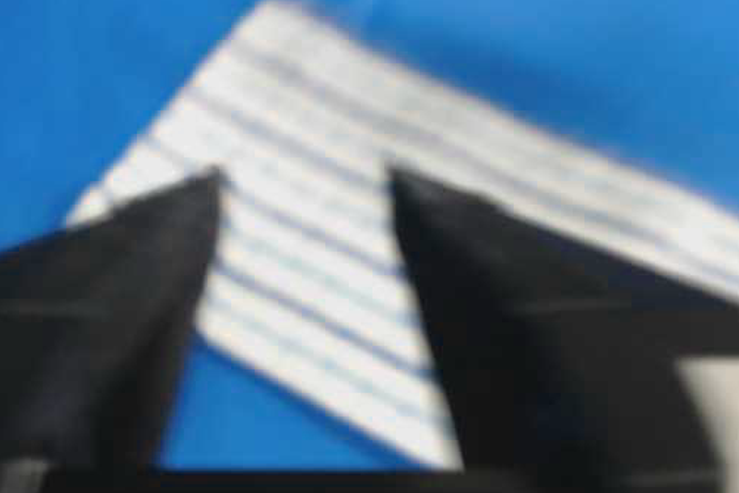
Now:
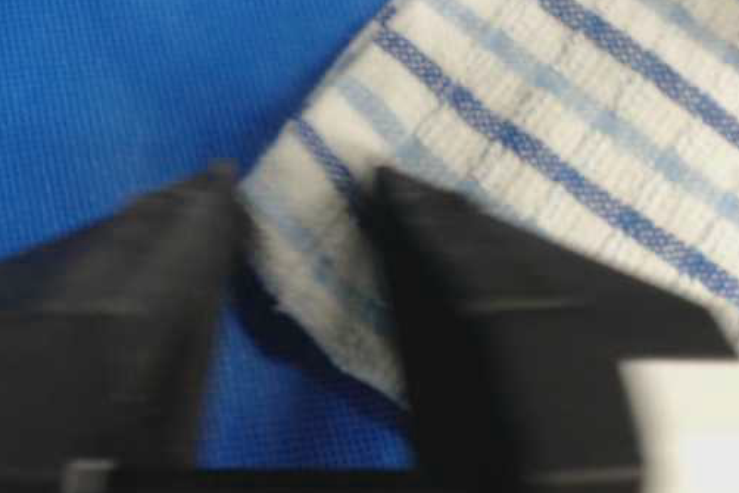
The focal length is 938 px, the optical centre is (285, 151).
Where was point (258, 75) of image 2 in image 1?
[71, 172]
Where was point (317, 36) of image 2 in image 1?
[102, 149]
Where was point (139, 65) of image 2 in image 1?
[6, 174]
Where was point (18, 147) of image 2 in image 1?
out of view
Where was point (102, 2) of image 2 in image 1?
out of view
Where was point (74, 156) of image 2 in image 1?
out of view
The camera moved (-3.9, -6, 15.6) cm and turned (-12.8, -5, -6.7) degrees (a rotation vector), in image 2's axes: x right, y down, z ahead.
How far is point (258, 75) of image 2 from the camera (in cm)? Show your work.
In image 1: (71, 172)
Lens distortion: small
Corrected for the turn = (71, 172) rotated by (12.8, 5, 6.7) degrees = (163, -59)
Shift in y = -59 - 75 = -134 px
Pixels from centre = -59 - 151 = -210 px
Depth = (focal length * move down - pixels from centre * move ahead) / shift = (938 * (-6) - (-210) * 15.6) / (-134) = (-5628 - (-3276)) / (-134) = -2352 / (-134) = 17.6 cm
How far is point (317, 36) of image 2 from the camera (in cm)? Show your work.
In image 1: (102, 149)
Lens distortion: small
Corrected for the turn = (102, 149) rotated by (12.8, 5, 6.7) degrees = (196, -80)
Shift in x = 196 - 317 = -121 px
Pixels from centre = 196 - 285 = -89 px
Depth = (focal length * move right - pixels from centre * move ahead) / shift = (938 * (-3.9) - (-89) * 15.6) / (-121) = (-3658.2 - (-1388.4)) / (-121) = -2269.8 / (-121) = 18.8 cm
